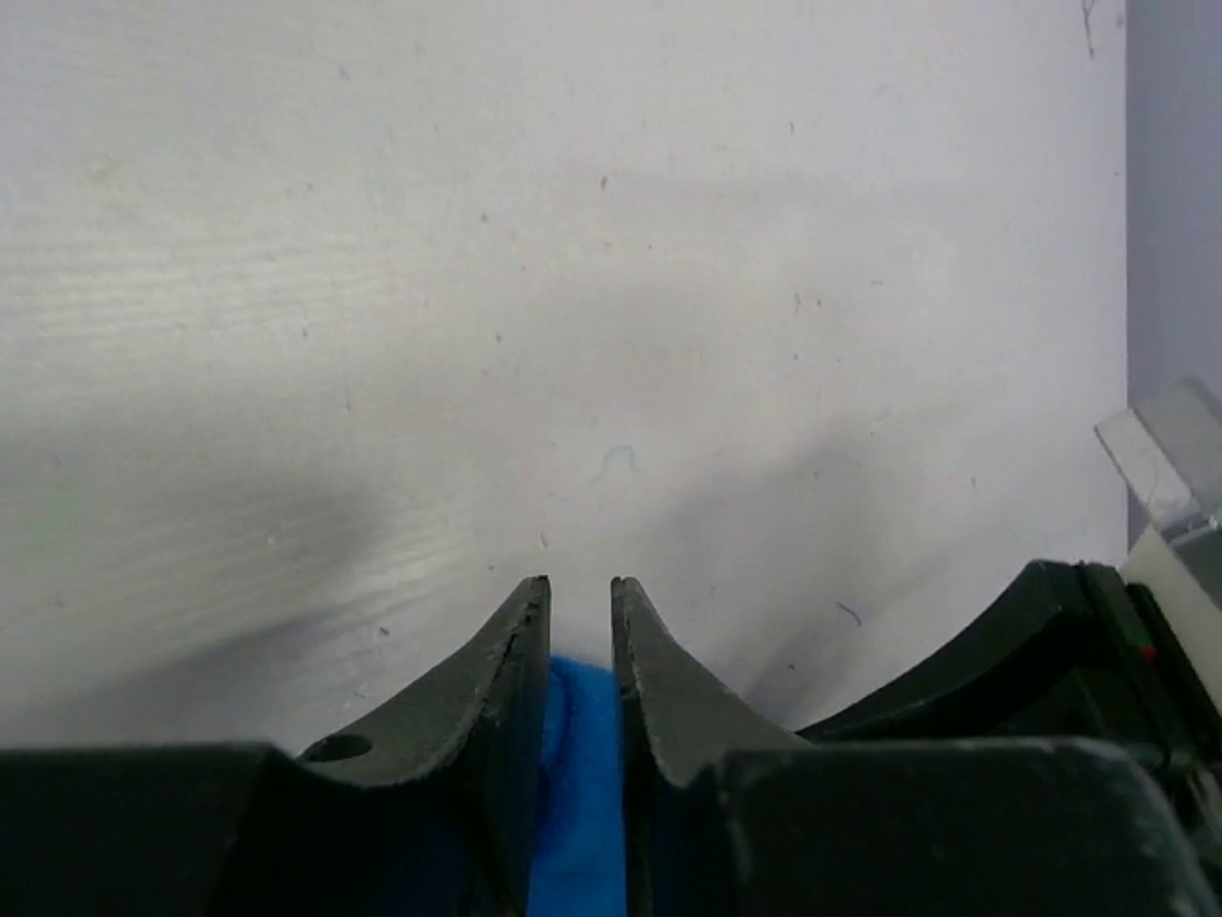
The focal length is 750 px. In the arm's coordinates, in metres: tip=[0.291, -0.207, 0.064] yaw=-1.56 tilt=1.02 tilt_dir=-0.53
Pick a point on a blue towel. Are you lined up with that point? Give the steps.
Blue towel: pixel (579, 845)
Where the gripper would land, going straight down: (453, 556)
Error right in the image ≈ 0.030 m
Error up in the image ≈ -0.079 m
Image right, in the arm's axes = (cos(yaw), sin(yaw)) = (cos(-1.56), sin(-1.56)) = (0.011, -1.000)
Image up, in the arm's axes = (-sin(yaw), cos(yaw)) = (1.000, 0.011)
Move = error right × image right + error up × image up = 0.030 × (0.011, -1.000) + (-0.079) × (1.000, 0.011) = (-0.079, -0.031) m
New position = tip + move = (0.291, -0.207) + (-0.079, -0.031) = (0.212, -0.238) m
Length of the move = √((-0.079)² + (-0.031)²) = 0.085 m
Lined up (within 0.02 m)? 0.085 ≥ 0.02, so no
